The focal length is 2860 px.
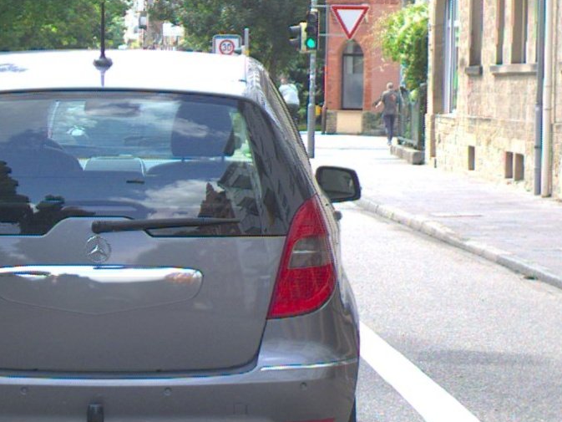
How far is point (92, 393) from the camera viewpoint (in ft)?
29.7

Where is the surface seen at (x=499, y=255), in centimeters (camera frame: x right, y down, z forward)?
(208, 42, 2743)

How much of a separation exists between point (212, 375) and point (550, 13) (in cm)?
3449

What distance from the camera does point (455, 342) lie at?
56.5ft

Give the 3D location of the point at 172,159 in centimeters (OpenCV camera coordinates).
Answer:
(-34, -16, 907)

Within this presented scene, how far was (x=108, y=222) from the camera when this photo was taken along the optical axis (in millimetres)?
9094

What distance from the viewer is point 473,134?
167 feet

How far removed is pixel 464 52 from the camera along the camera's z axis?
175 ft

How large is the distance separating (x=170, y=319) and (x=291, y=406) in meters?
0.47

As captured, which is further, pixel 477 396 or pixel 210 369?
pixel 477 396

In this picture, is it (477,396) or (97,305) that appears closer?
(97,305)

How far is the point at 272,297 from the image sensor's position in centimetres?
912

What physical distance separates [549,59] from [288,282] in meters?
34.4

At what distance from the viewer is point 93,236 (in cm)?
905

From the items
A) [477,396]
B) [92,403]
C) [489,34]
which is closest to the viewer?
[92,403]

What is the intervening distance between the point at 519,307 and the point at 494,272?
3.78 m

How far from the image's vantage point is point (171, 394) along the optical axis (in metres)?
9.11

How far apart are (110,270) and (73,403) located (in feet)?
1.42

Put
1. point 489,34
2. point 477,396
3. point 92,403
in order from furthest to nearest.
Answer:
point 489,34
point 477,396
point 92,403

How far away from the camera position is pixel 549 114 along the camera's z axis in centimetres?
4216

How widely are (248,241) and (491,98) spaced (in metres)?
39.7

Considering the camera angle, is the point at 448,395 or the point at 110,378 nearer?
the point at 110,378

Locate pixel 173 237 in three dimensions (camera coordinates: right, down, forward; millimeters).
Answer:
(-343, 84, 9090)
